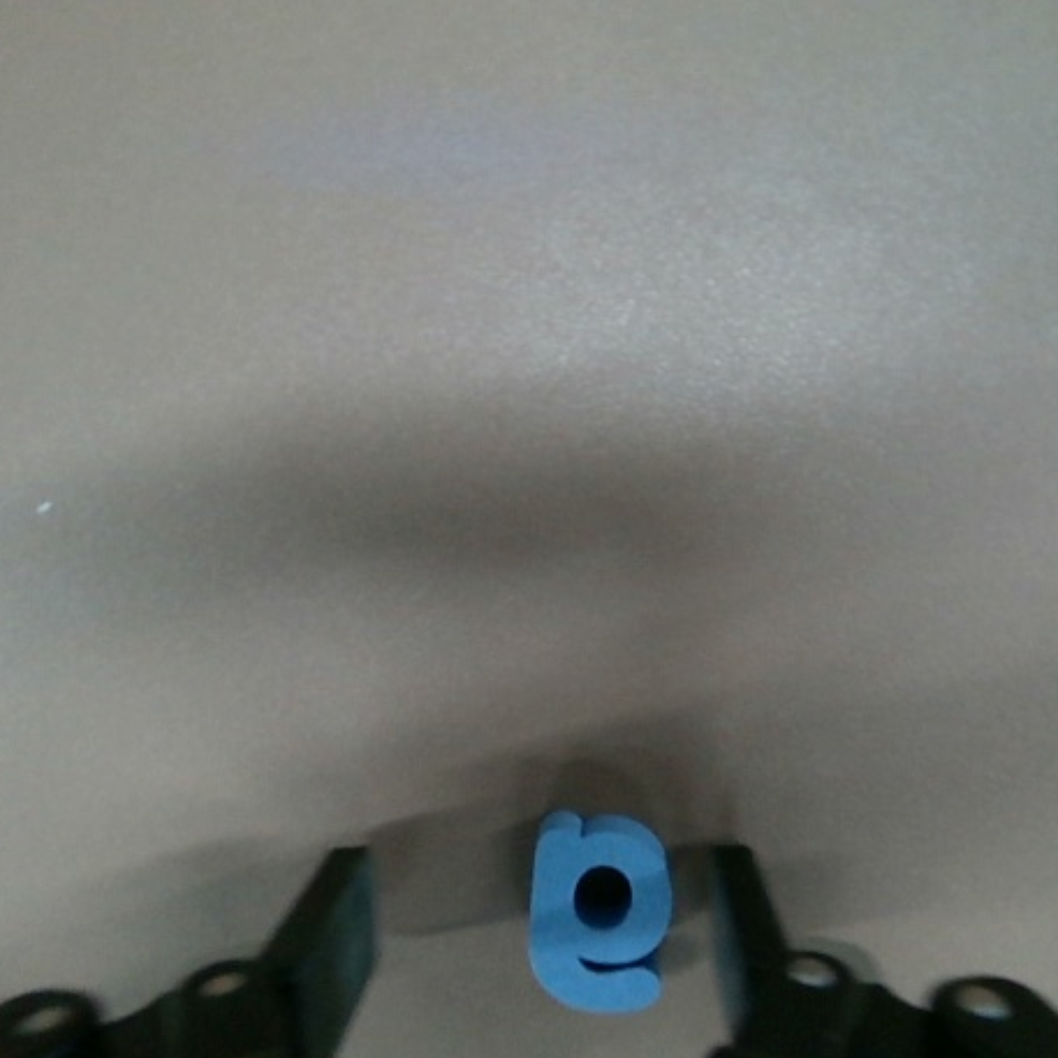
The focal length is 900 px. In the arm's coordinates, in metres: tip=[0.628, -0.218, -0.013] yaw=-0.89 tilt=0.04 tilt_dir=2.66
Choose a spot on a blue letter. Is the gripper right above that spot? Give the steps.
Blue letter: at (603, 887)
Going straight down, the gripper lands at: (541, 883)
Error right in the image ≈ 0.012 m
Error up in the image ≈ 0.003 m
Image right, in the arm's axes = (cos(yaw), sin(yaw)) = (cos(-0.89), sin(-0.89)) = (0.629, -0.777)
Image up, in the arm's axes = (-sin(yaw), cos(yaw)) = (0.777, 0.629)
Move = error right × image right + error up × image up = 0.012 × (0.629, -0.777) + 0.003 × (0.777, 0.629) = (0.010, -0.007) m
New position = tip + move = (0.628, -0.218) + (0.010, -0.007) = (0.638, -0.225) m
Distance to move = √(0.010² + (-0.007)²) = 0.012 m
Lined up (within 0.02 m)? 0.012 < 0.02, so yes
